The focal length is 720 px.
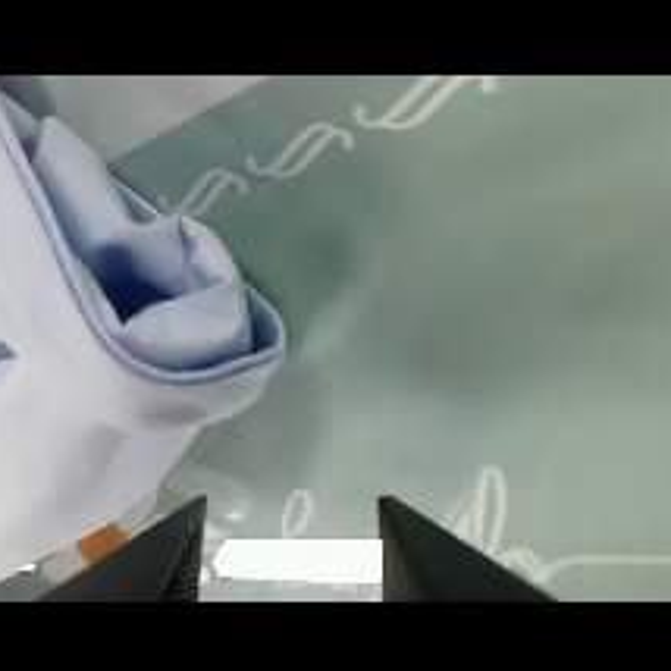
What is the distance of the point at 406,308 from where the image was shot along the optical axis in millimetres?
189

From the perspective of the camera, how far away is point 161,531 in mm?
161

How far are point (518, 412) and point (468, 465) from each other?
0.076 ft

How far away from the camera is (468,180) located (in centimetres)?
16.8

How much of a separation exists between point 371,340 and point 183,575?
0.079 metres

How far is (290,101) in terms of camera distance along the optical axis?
7.26 inches

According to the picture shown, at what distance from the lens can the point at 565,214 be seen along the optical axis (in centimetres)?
16.0

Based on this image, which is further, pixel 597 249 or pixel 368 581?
pixel 368 581

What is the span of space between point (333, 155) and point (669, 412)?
9.9cm

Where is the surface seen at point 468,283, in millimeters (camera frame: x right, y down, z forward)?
(32, -12, 177)

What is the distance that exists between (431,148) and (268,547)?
154 millimetres

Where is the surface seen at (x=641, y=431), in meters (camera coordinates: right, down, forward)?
(0.069, 0.022, 0.168)

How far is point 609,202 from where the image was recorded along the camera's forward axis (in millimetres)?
154

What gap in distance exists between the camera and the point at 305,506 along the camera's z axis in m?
0.237

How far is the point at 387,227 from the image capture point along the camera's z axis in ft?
0.602

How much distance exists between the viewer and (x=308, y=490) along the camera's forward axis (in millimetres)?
233

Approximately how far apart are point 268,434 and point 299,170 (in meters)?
0.088

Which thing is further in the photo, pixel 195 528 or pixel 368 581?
pixel 368 581

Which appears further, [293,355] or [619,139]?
[293,355]

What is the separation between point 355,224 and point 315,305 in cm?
2.8

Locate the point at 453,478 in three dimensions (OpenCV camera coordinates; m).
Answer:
(0.033, 0.040, 0.200)
